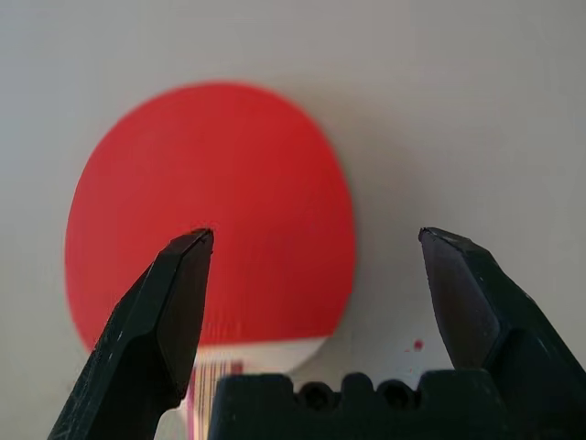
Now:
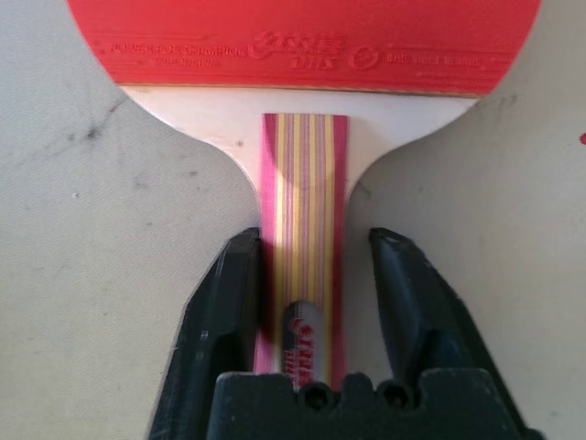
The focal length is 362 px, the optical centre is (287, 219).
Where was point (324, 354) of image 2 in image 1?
out of view
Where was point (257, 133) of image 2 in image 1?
hidden
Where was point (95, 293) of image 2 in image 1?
out of view
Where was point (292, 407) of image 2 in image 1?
on the gripper
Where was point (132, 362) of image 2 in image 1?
out of view
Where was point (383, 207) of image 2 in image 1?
hidden
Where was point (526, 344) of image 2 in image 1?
out of view
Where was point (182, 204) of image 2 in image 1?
hidden
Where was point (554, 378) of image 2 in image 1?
out of view
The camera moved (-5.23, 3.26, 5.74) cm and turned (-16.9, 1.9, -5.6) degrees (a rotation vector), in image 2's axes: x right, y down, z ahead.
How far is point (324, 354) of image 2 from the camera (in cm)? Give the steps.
Match in image 1: out of view, so can't triangulate
Depth: about 10.3 cm
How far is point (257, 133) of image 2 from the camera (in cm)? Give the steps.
Match in image 1: hidden, so can't triangulate
Depth: about 10.3 cm
